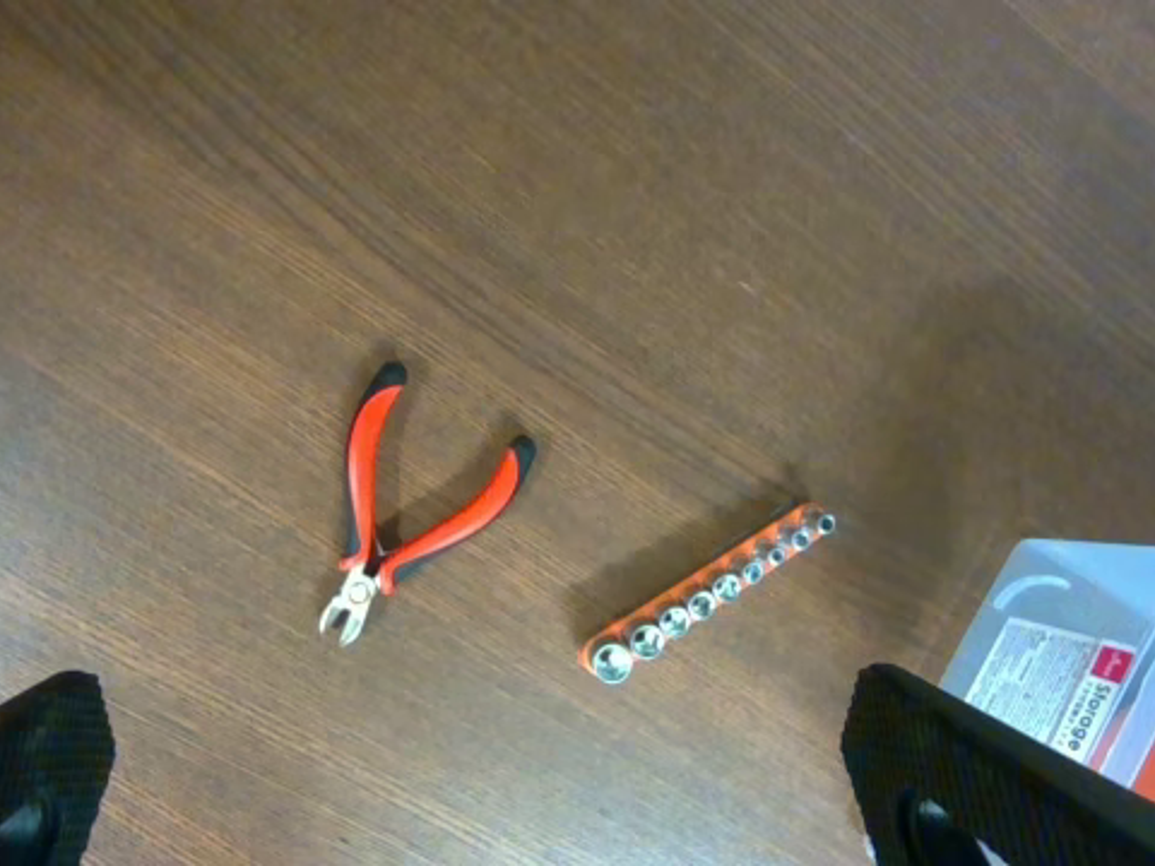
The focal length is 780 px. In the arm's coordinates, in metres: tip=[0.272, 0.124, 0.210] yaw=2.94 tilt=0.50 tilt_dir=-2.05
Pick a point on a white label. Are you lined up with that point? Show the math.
White label: at (1050, 677)
Going straight down, the gripper lands at: (399, 530)
Error right in the image ≈ 0.249 m
Error up in the image ≈ -0.052 m
Image right, in the arm's axes = (cos(yaw), sin(yaw)) = (cos(2.94), sin(2.94)) = (-0.980, 0.200)
Image up, in the arm's axes = (-sin(yaw), cos(yaw)) = (-0.200, -0.980)
Move = error right · image right + error up · image up = 0.249 · (-0.980, 0.200) + (-0.052) · (-0.200, -0.980) = (-0.234, 0.101) m
Goal = tip + move = (0.272, 0.124) + (-0.234, 0.101) = (0.038, 0.225) m
Distance to move = √((-0.234)² + 0.101²) = 0.255 m
Lined up (within 0.02 m)? 0.255 ≥ 0.02, so no
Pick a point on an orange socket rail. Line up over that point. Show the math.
Orange socket rail: at (629, 645)
Going straight down, the gripper lands at: (399, 530)
Error right in the image ≈ 0.093 m
Error up in the image ≈ -0.047 m
Image right, in the arm's axes = (cos(yaw), sin(yaw)) = (cos(2.94), sin(2.94)) = (-0.980, 0.200)
Image up, in the arm's axes = (-sin(yaw), cos(yaw)) = (-0.200, -0.980)
Move = error right · image right + error up · image up = 0.093 · (-0.980, 0.200) + (-0.047) · (-0.200, -0.980) = (-0.082, 0.065) m
Goal = tip + move = (0.272, 0.124) + (-0.082, 0.065) = (0.190, 0.189) m
Distance to move = √((-0.082)² + 0.065²) = 0.105 m
Lined up before the move (within 0.02 m)? 0.105 ≥ 0.02, so no
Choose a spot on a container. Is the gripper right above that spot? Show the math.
Container: at (1103, 653)
Going straight down, the gripper lands at: (399, 530)
Error right in the image ≈ 0.254 m
Error up in the image ≈ -0.039 m
Image right, in the arm's axes = (cos(yaw), sin(yaw)) = (cos(2.94), sin(2.94)) = (-0.980, 0.200)
Image up, in the arm's axes = (-sin(yaw), cos(yaw)) = (-0.200, -0.980)
Move = error right · image right + error up · image up = 0.254 · (-0.980, 0.200) + (-0.039) · (-0.200, -0.980) = (-0.241, 0.089) m
Goal = tip + move = (0.272, 0.124) + (-0.241, 0.089) = (0.031, 0.213) m
Distance to move = √((-0.241)² + 0.089²) = 0.257 m
Lined up (within 0.02 m)? 0.257 ≥ 0.02, so no
